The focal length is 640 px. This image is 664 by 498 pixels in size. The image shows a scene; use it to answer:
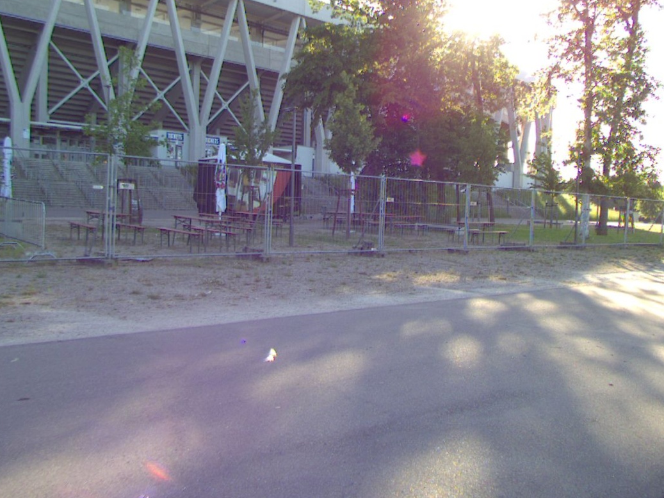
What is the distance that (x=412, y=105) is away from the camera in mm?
34136

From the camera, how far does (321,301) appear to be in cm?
882

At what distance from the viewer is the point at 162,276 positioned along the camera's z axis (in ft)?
34.3

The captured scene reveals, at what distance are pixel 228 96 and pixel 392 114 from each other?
136 feet

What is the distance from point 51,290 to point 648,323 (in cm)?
776

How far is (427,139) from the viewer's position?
1301 inches

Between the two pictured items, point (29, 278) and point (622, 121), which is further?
point (622, 121)

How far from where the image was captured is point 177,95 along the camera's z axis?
71.7 meters

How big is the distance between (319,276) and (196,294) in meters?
3.06

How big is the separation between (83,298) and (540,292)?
721cm

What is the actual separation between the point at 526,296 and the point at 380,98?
89.4 ft

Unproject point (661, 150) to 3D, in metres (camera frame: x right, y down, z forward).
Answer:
(15.56, -4.51, 30.11)

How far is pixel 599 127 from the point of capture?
31.1m

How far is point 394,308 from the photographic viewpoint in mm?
8387

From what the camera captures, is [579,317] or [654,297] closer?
[579,317]

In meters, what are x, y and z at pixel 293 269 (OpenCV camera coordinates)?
(-0.73, 0.38, 12.18)

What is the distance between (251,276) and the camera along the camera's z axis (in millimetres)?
11040

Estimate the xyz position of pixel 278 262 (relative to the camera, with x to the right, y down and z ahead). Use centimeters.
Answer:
(-110, 27, 1322)

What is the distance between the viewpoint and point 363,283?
10.8 meters

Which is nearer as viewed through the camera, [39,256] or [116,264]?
[116,264]

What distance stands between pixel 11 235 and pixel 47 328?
7860mm

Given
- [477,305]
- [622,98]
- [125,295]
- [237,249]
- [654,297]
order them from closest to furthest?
[125,295], [477,305], [654,297], [237,249], [622,98]

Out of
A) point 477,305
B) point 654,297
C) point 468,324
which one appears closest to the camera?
point 468,324
